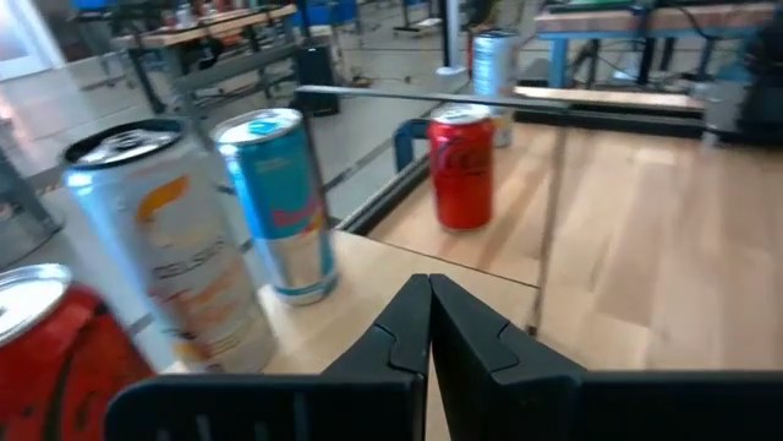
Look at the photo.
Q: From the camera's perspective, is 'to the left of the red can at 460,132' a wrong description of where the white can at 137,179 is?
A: No
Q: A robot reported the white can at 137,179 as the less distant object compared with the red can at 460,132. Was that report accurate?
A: Yes
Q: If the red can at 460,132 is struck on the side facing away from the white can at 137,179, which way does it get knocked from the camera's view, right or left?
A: Left
